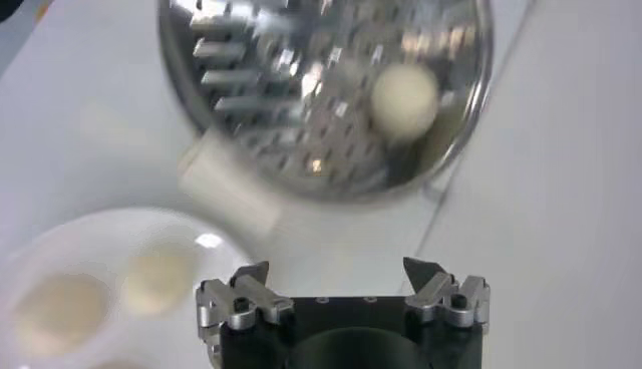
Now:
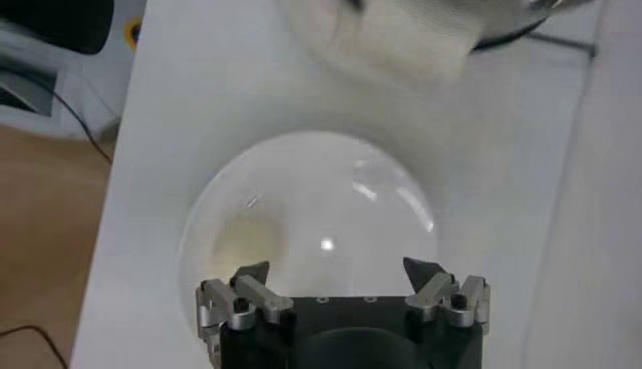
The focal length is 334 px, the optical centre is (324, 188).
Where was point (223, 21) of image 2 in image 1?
[112, 78]
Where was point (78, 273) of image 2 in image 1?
out of view
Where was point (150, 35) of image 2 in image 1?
[22, 69]
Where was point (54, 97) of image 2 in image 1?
out of view
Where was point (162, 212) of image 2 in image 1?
out of view
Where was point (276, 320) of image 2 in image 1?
on the gripper
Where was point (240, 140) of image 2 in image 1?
[96, 195]
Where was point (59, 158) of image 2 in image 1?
out of view
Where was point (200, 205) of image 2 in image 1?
[24, 254]
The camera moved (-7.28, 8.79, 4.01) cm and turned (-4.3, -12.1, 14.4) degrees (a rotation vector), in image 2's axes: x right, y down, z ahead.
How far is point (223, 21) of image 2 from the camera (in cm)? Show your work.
In image 1: (112, 78)
Lens distortion: small
Corrected for the turn = (112, 78) rotated by (4.3, 12.1, -14.4) degrees = (176, 107)
Parallax in y = 107 − 21 = 86 px
Pixels from centre = 107 − 188 = -81 px
Depth = (focal length × move down − pixels from centre × move ahead) / parallax = (334 × 8.79 − (-81) × 4.01) / 86 = (2935.86 − (-324.81)) / 86 = 3260.67 / 86 = 37.9 cm
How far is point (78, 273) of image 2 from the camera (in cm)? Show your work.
In image 1: out of view, so can't triangulate
Depth by eye ≈ 104.2 cm
